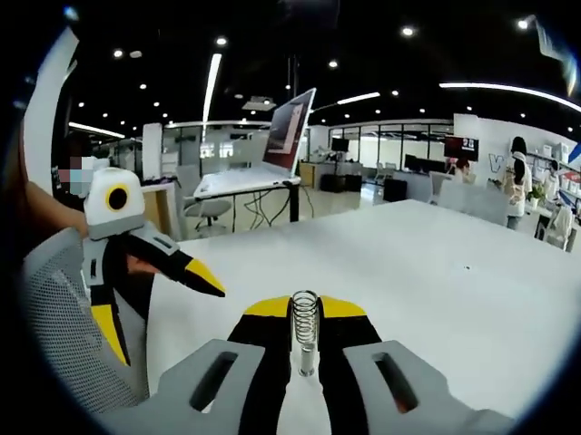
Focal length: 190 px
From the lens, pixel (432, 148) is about 401.7 centimetres away.
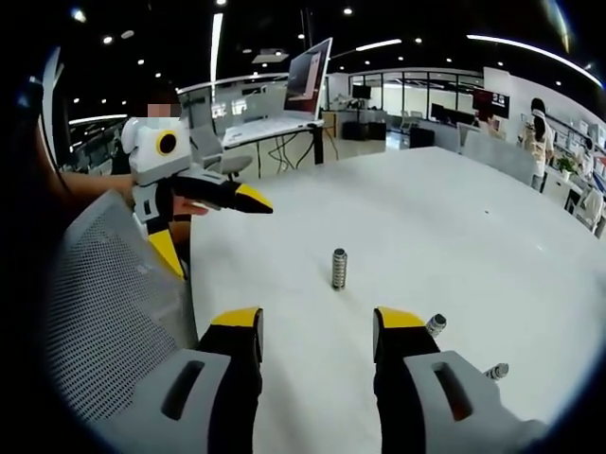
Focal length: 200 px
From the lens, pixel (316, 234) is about 32.6 centimetres away.
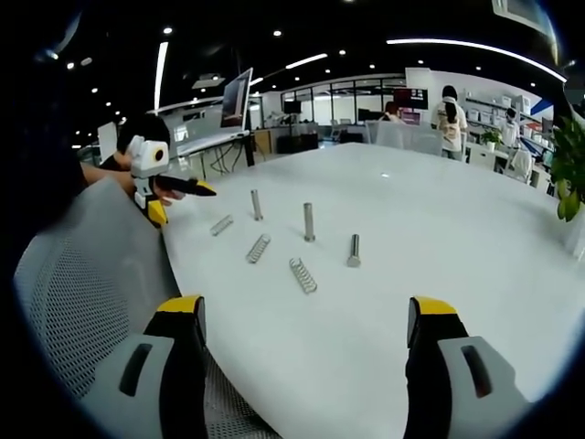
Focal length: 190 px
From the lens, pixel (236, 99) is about 64.1 centimetres away.
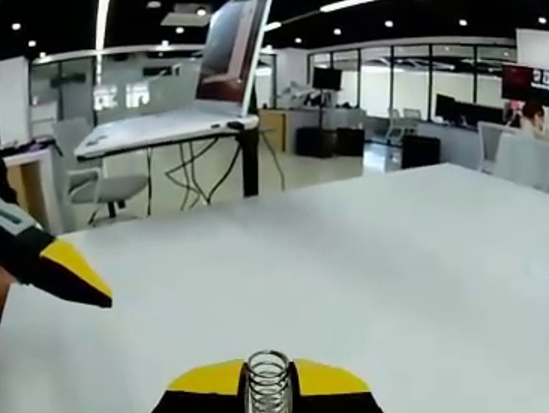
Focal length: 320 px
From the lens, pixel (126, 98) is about 466.5 centimetres away.
